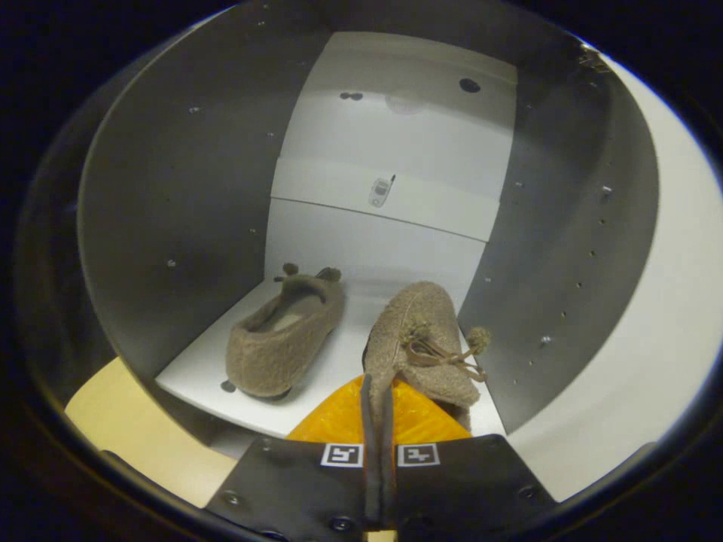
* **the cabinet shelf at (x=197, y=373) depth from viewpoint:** 0.18m.
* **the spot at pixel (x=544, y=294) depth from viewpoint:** 0.19m.
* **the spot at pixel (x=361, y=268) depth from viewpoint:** 0.40m.
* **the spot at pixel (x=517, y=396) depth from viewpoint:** 0.18m.
